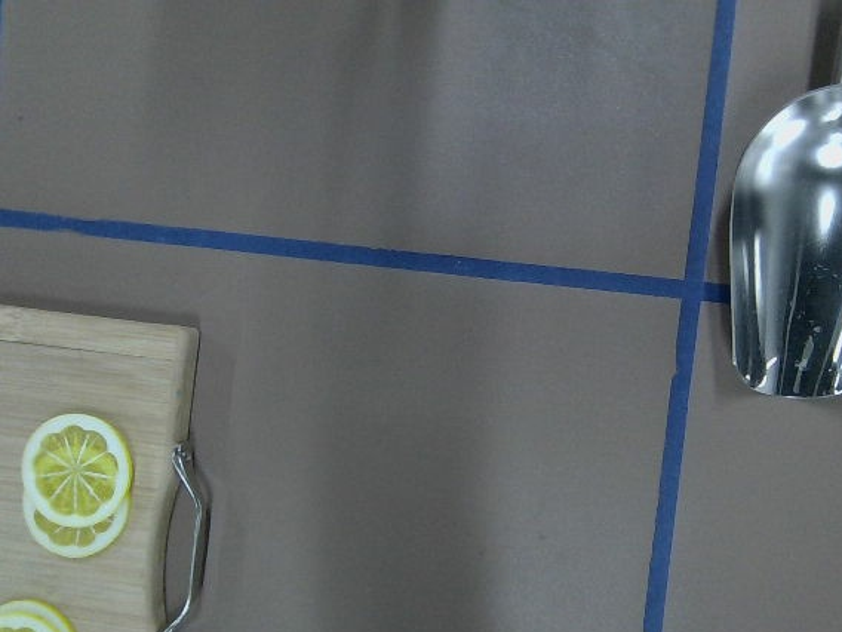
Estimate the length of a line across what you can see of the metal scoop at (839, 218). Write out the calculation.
Real size ≈ 15.3 cm
Opposite edges: (839, 68), (839, 393)
Size in pixels = 393 − 68 = 325 px
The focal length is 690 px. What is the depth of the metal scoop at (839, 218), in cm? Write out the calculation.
Distance from the camera = focal length × real size ÷ size in pixels = 690 × 15.3 ÷ 325 = 32.5 cm
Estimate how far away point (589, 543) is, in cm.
36.1
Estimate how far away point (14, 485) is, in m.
0.363
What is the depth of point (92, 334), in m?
0.363
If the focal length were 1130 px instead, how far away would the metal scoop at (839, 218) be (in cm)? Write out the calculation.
Distance from the camera = focal length × real size ÷ size in pixels = 1130 × 15.3 ÷ 325 = 53.2 cm
